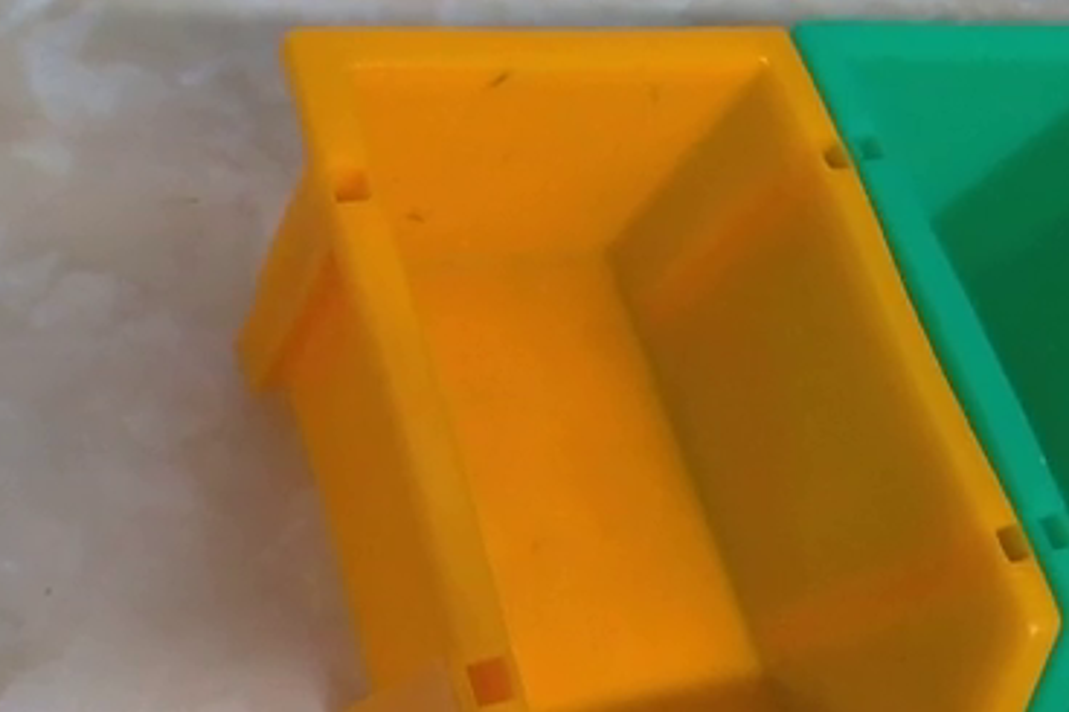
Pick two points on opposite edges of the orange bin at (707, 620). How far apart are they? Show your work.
Real size ~ 12.8 cm
Edges: (337, 553), (918, 331)
Apparent size = sqrt((918 - 337)**2 + (553 - 331)**2) = 622 px
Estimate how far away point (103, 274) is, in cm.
26.9
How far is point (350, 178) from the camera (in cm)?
20.2
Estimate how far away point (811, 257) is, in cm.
24.5
